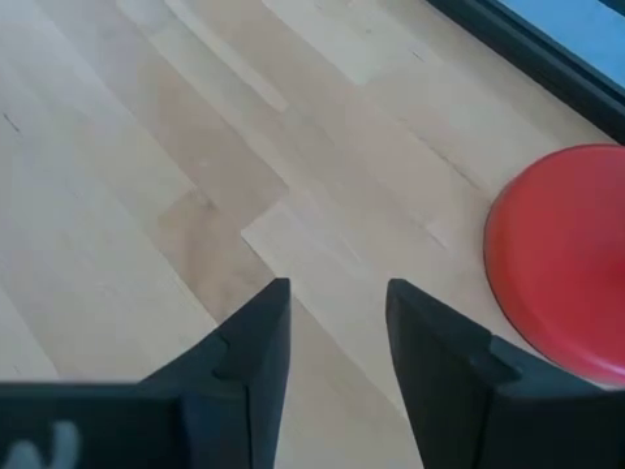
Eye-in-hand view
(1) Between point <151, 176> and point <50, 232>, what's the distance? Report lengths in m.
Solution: approximately 0.08 m
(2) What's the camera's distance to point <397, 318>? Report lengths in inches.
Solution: approximately 4 in
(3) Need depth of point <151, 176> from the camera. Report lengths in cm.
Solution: approximately 30 cm
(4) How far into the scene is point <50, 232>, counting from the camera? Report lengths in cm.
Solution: approximately 29 cm
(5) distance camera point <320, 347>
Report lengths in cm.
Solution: approximately 26 cm
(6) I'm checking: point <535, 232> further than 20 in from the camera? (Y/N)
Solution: N
